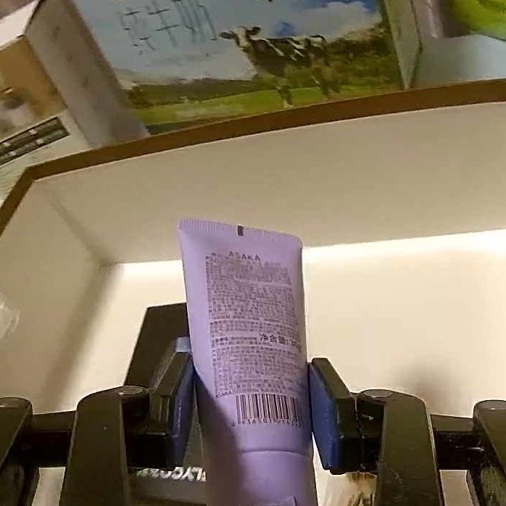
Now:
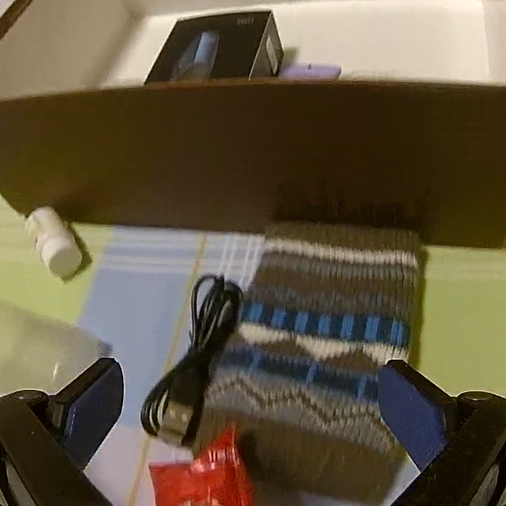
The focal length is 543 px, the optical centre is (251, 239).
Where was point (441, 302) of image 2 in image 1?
out of view
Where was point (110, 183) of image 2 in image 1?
out of view
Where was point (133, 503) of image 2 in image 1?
out of view
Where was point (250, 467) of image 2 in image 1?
out of view
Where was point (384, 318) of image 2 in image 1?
out of view
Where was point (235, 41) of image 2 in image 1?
hidden
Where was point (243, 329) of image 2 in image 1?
out of view
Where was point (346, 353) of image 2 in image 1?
out of view
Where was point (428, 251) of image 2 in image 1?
out of view
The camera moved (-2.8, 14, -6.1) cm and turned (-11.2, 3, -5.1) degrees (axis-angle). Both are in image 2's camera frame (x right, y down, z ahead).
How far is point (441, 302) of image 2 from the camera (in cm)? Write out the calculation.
Same point in image 1: out of view, so can't triangulate
Depth ≈ 26.5 cm
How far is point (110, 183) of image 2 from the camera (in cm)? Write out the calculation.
Same point in image 1: out of view, so can't triangulate
Depth ≈ 31.1 cm
